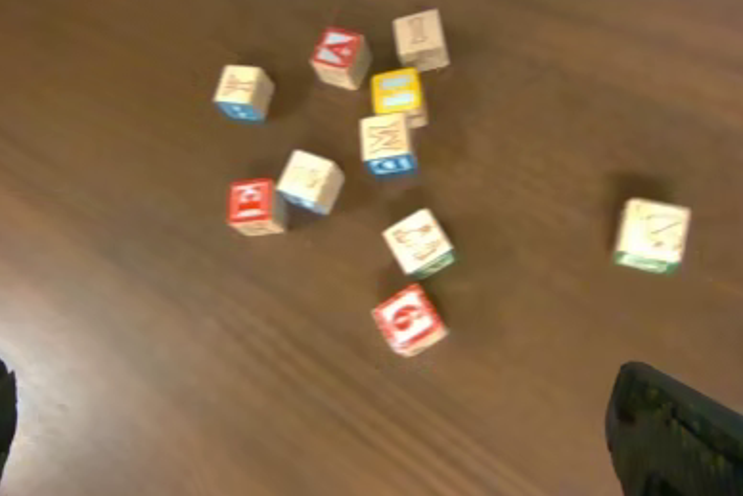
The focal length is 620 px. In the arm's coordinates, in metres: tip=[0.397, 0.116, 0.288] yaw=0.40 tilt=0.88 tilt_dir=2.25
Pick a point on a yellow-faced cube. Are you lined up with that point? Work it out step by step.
Yellow-faced cube: pixel (397, 83)
Where the gripper would land if lowered straight down: (470, 426)
Error right in the image ≈ -0.027 m
Error up in the image ≈ 0.210 m
Image right, in the arm's axes = (cos(yaw), sin(yaw)) = (cos(0.40), sin(0.40)) = (0.921, 0.389)
Image up, in the arm's axes = (-sin(yaw), cos(yaw)) = (-0.389, 0.921)
Move = error right × image right + error up × image up = -0.027 × (0.921, 0.389) + 0.210 × (-0.389, 0.921) = (-0.107, 0.183) m
Goal = tip + move = (0.397, 0.116) + (-0.107, 0.183) = (0.290, 0.299) m
Length of the move = √((-0.107)² + 0.183²) = 0.212 m
Lined up (within 0.02 m)? 0.212 ≥ 0.02, so no
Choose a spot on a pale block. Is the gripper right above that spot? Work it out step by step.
Pale block: pixel (418, 29)
Where the gripper would land if lowered straight down: (470, 426)
Error right in the image ≈ -0.011 m
Error up in the image ≈ 0.250 m
Image right, in the arm's axes = (cos(yaw), sin(yaw)) = (cos(0.40), sin(0.40)) = (0.921, 0.389)
Image up, in the arm's axes = (-sin(yaw), cos(yaw)) = (-0.389, 0.921)
Move = error right × image right + error up × image up = -0.011 × (0.921, 0.389) + 0.250 × (-0.389, 0.921) = (-0.107, 0.226) m
Goal = tip + move = (0.397, 0.116) + (-0.107, 0.226) = (0.290, 0.342) m
Length of the move = √((-0.107)² + 0.226²) = 0.250 m
Lined up (within 0.02 m)? 0.250 ≥ 0.02, so no
